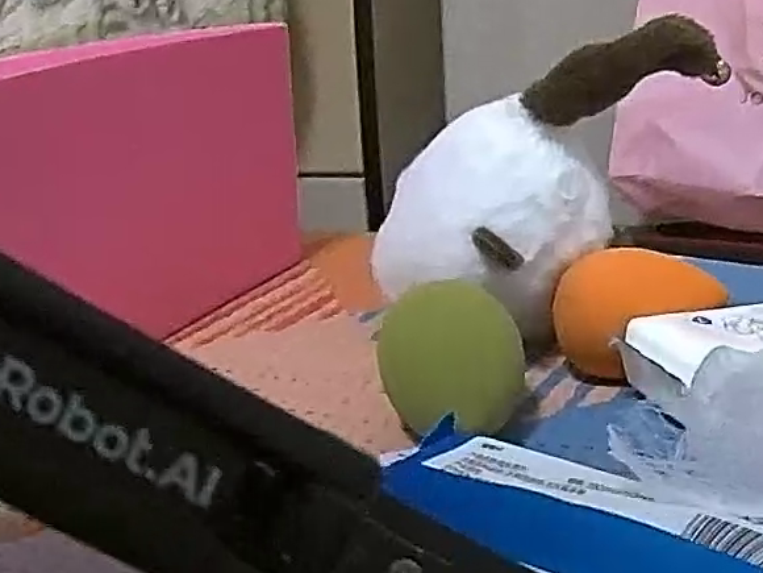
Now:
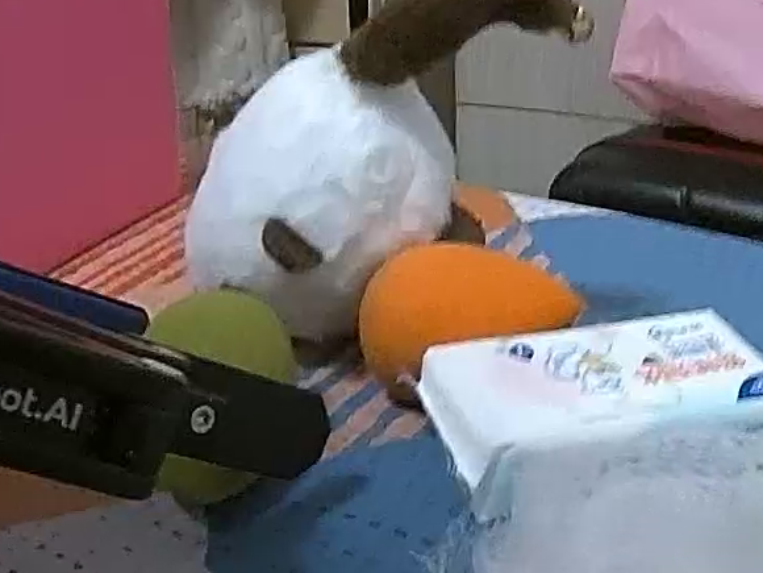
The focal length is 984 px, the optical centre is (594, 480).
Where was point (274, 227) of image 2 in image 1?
[482, 234]
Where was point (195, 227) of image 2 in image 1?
[389, 248]
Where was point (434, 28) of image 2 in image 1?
[617, 71]
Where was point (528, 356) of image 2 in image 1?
[708, 322]
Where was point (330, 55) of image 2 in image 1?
[507, 104]
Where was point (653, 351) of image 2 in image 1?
out of view
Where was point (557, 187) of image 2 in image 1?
hidden
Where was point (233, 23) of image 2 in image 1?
hidden
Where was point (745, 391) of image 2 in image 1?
out of view
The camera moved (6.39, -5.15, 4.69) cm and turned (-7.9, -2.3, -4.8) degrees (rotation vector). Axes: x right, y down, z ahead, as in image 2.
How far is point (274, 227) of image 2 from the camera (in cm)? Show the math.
In image 1: (482, 234)
Lens distortion: too large to triangulate
Depth by eye: about 22.5 cm
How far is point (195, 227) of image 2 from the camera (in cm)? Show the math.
In image 1: (389, 248)
Lens distortion: too large to triangulate
Depth by eye: about 24.2 cm
